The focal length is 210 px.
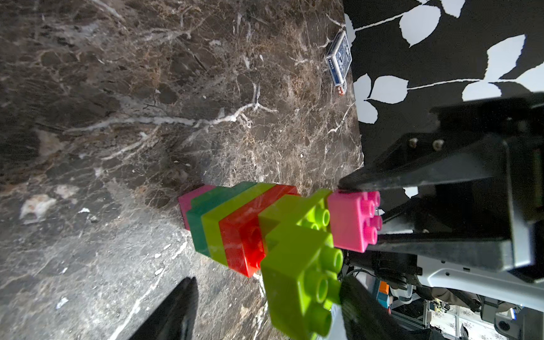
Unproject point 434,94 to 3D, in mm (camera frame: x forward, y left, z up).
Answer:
(566, -427, 187)

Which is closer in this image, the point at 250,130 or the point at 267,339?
the point at 250,130

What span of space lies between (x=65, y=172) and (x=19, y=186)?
21mm

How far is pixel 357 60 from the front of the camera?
0.620 meters

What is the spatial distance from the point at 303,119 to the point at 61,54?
302 mm

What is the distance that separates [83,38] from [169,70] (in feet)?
0.191

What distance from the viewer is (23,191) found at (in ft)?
0.387

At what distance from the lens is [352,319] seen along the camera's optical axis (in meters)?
0.085

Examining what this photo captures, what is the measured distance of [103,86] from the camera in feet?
0.477

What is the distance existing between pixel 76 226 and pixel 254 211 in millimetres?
118

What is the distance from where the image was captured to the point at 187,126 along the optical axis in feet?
0.645

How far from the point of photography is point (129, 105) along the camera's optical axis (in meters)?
0.158

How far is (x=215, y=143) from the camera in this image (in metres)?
0.222

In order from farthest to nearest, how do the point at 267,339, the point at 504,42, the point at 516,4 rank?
the point at 504,42, the point at 516,4, the point at 267,339

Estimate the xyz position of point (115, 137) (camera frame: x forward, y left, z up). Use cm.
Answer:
(15.2, 11.6, 2.3)

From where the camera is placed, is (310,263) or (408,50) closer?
(310,263)

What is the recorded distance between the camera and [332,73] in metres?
0.447

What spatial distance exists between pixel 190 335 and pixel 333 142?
17.17 inches

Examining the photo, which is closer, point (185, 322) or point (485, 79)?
point (185, 322)

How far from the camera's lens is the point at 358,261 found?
490 millimetres

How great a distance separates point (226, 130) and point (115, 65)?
110 mm

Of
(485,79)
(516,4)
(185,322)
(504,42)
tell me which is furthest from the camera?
(485,79)

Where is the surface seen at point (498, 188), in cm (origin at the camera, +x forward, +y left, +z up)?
(11.9, -12.3, -0.9)
